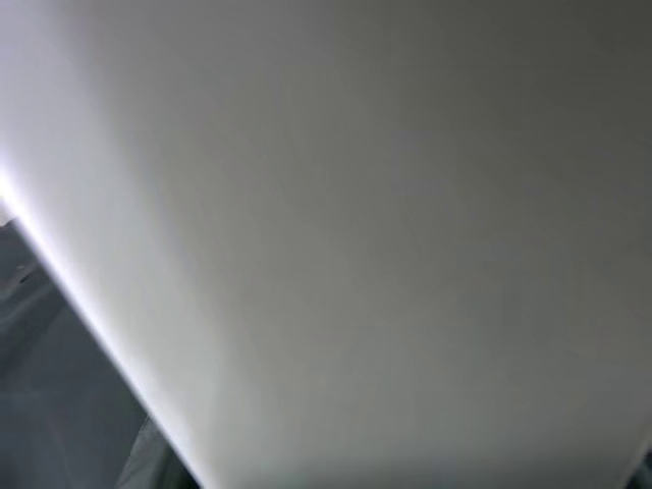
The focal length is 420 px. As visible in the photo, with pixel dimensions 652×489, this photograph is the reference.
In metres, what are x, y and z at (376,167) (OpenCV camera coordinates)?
(0.003, -0.005, 0.029)

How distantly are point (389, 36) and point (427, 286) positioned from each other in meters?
0.019

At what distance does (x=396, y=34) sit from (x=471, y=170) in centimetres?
1.0

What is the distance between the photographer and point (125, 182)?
31mm

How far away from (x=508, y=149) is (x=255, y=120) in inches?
0.67

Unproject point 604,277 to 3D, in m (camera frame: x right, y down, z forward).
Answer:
(0.021, 0.003, 0.032)

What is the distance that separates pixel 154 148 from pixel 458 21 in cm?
2.2

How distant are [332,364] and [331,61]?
26mm

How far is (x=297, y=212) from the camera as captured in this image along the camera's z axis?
3.1 centimetres

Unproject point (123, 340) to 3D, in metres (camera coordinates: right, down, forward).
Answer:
(-0.020, 0.009, 0.039)

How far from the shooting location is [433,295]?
0.034 meters

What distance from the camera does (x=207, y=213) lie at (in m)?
0.031

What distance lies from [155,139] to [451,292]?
1.00 inches

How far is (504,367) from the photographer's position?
37 millimetres

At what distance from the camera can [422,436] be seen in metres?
0.042

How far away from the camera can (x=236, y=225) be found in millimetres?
32

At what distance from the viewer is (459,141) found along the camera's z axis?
1.07 inches

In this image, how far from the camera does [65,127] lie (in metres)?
0.030
